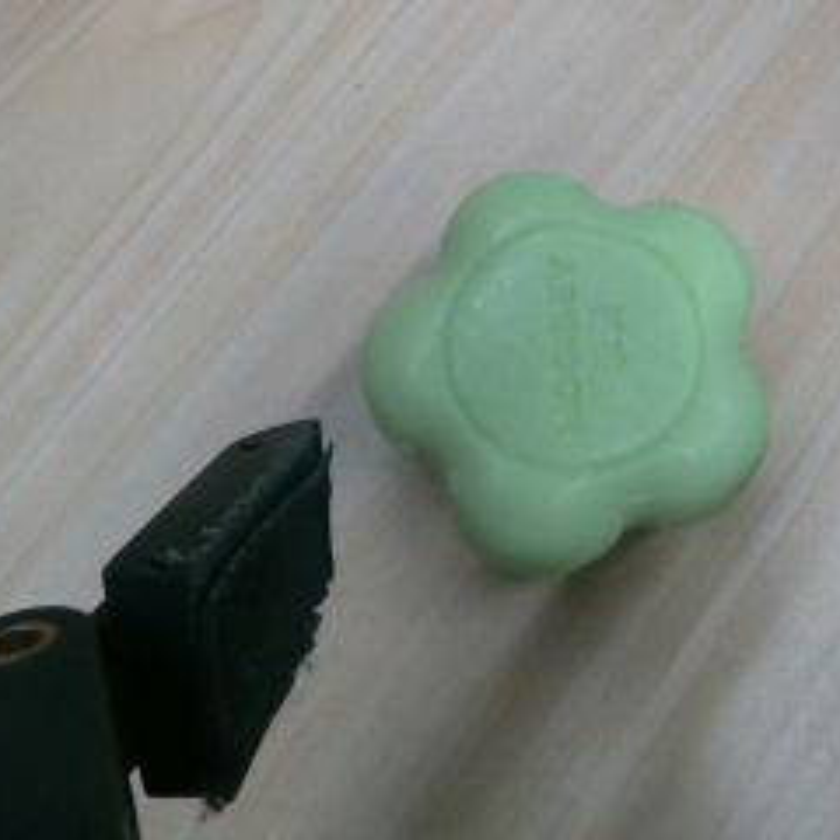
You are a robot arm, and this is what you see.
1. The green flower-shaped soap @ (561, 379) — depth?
Close to 4.3 inches.
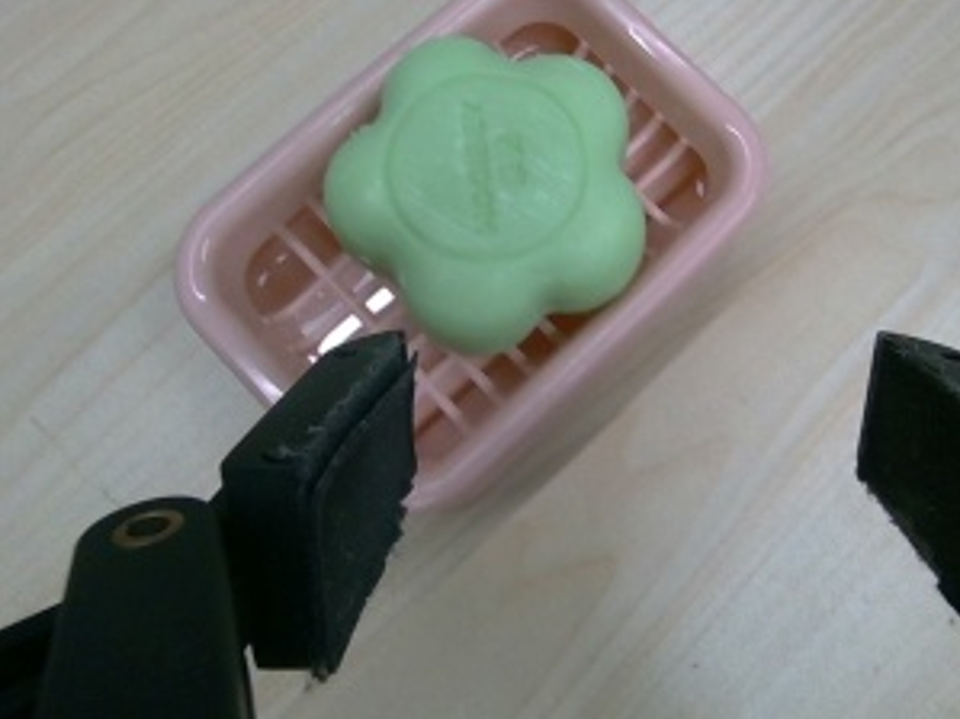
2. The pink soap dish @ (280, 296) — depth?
Close to 6.5 inches.
